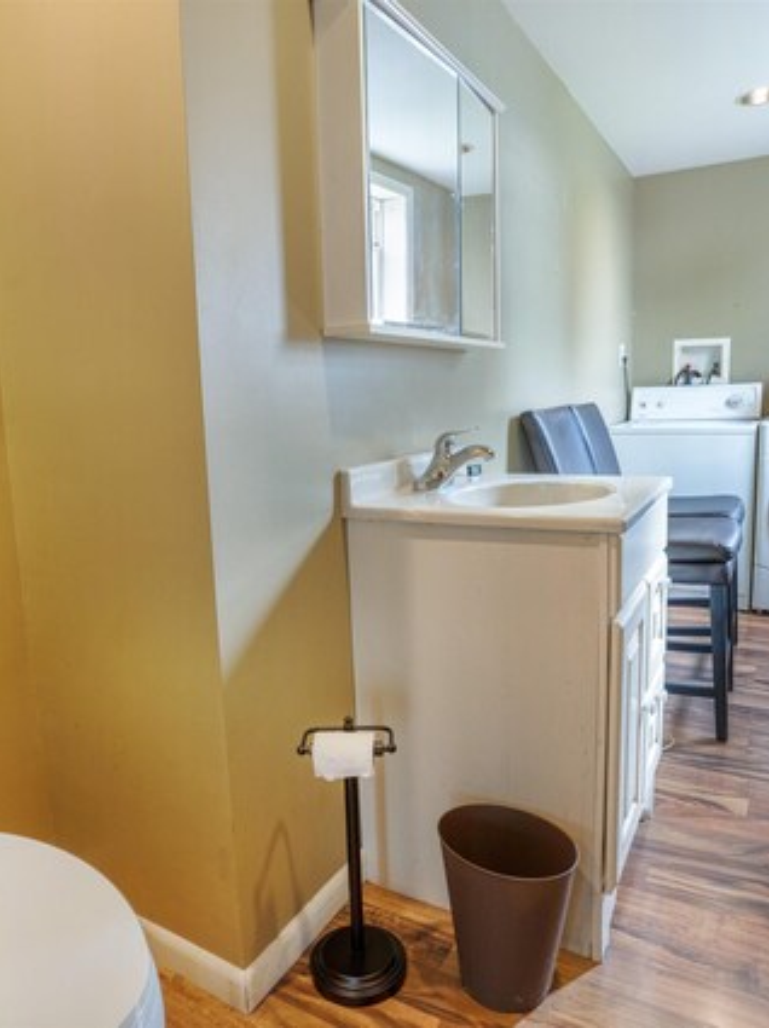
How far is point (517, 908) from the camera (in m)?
1.293
